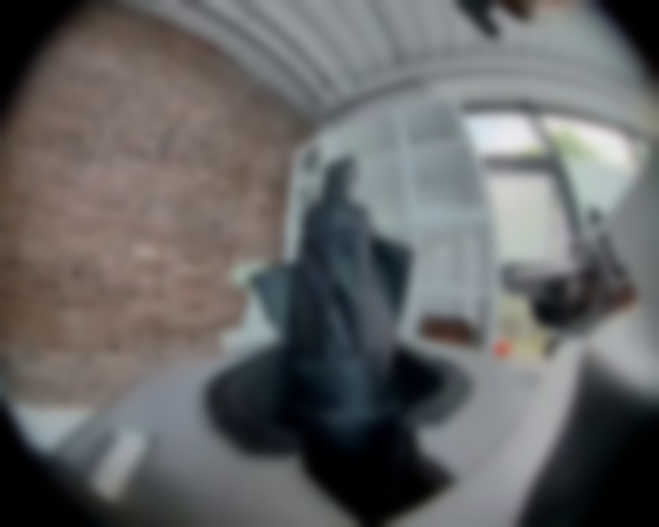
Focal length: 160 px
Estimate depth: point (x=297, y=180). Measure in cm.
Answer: The camera is 88.4 cm from point (x=297, y=180).
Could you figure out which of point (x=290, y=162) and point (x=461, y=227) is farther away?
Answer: The more distant is point (x=290, y=162).
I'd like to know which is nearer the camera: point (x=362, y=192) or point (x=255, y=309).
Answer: That would be point (x=255, y=309).
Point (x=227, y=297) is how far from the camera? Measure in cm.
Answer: I'd estimate 74.5 cm.
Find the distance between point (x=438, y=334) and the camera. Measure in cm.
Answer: It's roughly 49.2 cm from the lens.
